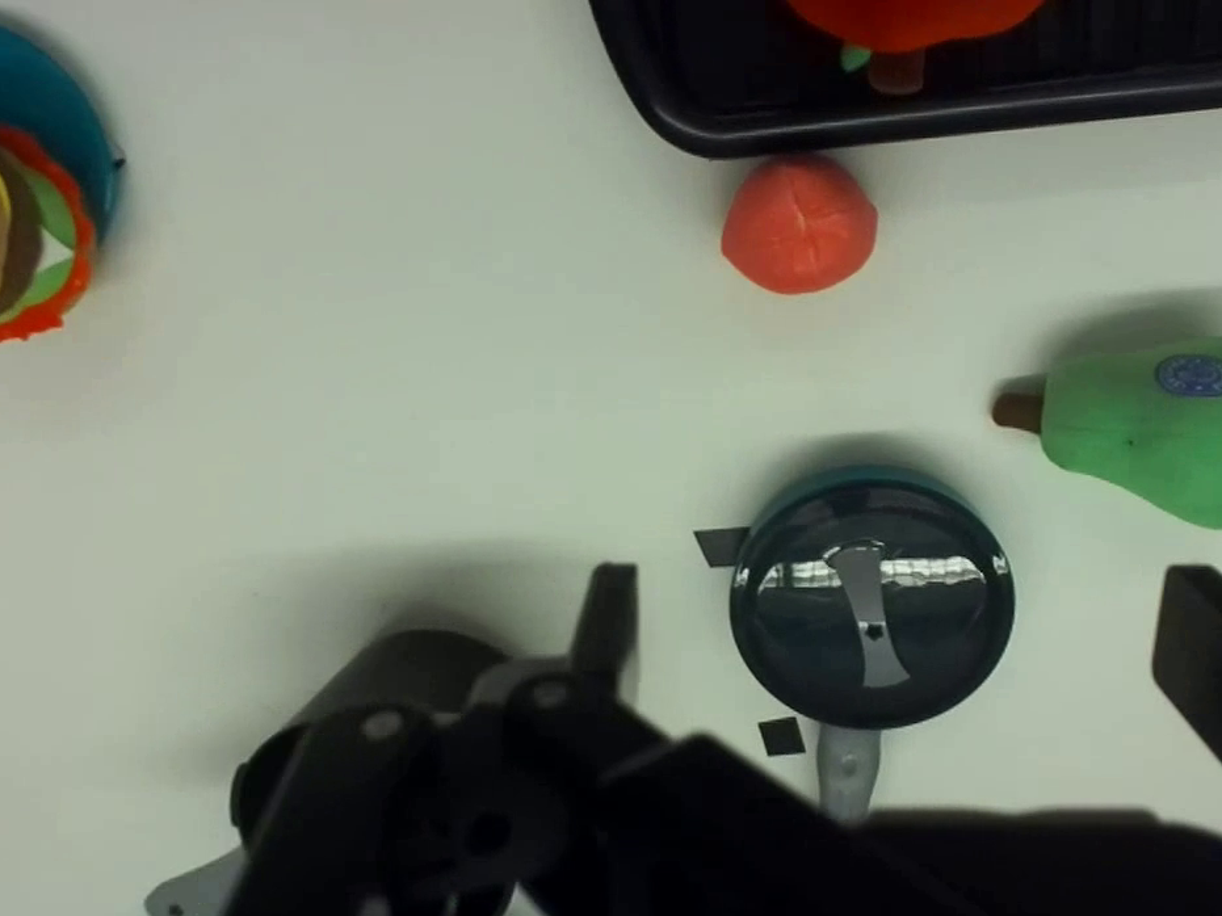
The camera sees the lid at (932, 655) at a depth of 39 cm.
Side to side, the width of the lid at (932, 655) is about 11 cm.
